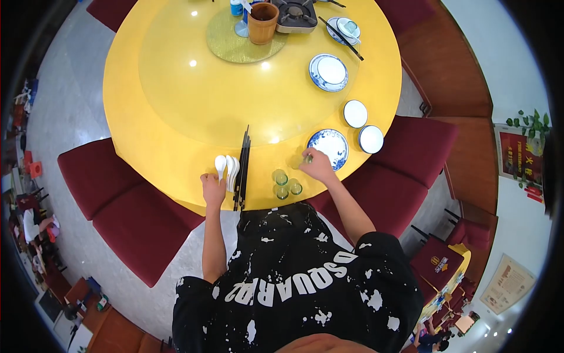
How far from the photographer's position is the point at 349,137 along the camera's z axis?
0.700 metres

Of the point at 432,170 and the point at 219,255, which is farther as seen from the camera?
the point at 432,170

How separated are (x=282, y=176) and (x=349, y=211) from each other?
10.81 inches

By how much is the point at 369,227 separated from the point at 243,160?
47.4 centimetres

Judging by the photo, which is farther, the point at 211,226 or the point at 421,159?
the point at 421,159

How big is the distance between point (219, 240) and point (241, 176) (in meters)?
0.256

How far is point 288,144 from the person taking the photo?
0.666m

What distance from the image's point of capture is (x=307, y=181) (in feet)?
2.327

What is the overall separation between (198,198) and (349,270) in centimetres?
61.8

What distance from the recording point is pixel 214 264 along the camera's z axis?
0.439 metres

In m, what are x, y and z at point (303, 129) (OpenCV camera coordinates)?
(0.085, -0.167, 0.660)

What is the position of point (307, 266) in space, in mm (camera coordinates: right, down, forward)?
(48, 161, 288)

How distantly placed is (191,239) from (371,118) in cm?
177.0

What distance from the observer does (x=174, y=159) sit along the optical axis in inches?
24.34

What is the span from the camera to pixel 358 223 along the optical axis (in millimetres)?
449

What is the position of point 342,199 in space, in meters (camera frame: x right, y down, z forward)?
(0.174, 0.070, 0.482)

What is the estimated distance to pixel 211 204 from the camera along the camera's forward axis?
1.793ft

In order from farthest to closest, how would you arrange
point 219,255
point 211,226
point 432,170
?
point 432,170, point 211,226, point 219,255

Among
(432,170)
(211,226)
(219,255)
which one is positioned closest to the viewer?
(219,255)

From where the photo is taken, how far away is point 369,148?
0.651m

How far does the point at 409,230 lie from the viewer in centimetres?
184.6

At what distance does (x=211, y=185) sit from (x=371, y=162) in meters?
0.717

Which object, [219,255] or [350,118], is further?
[350,118]
